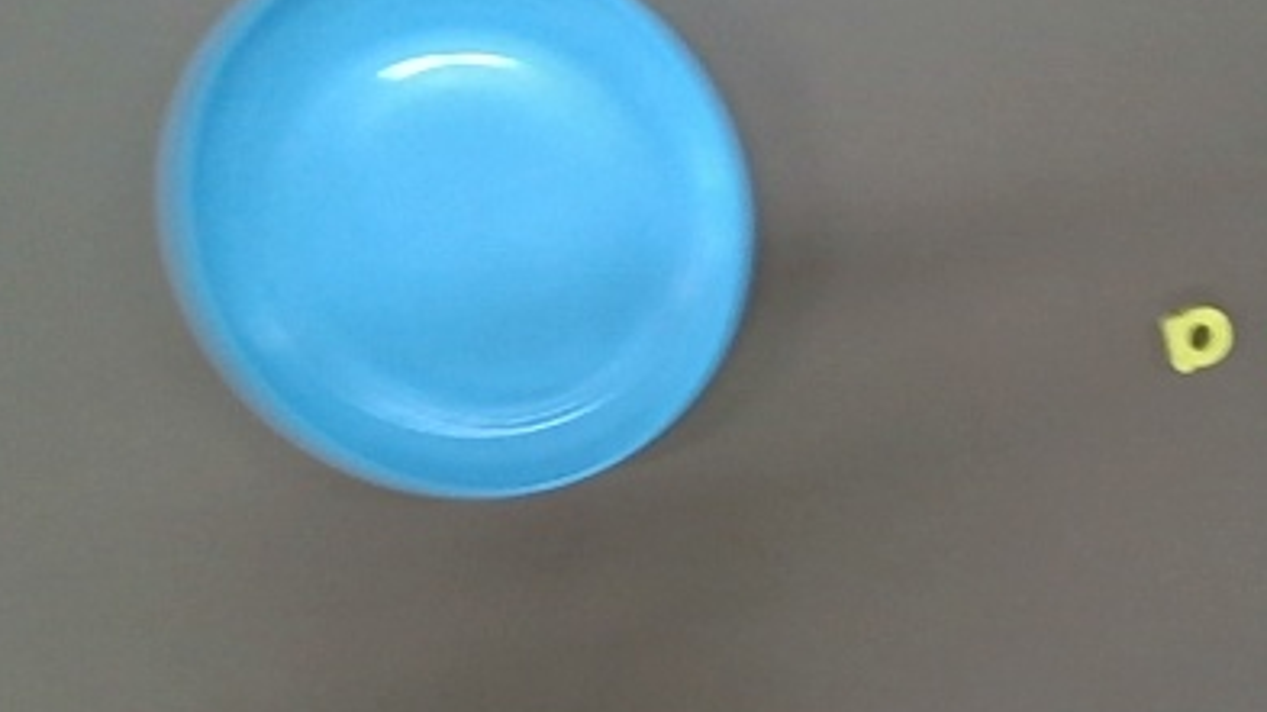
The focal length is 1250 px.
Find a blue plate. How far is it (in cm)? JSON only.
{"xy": [456, 207], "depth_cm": 44.9}
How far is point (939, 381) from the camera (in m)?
0.50
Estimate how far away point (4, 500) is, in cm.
47.6
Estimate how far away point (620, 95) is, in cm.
43.8
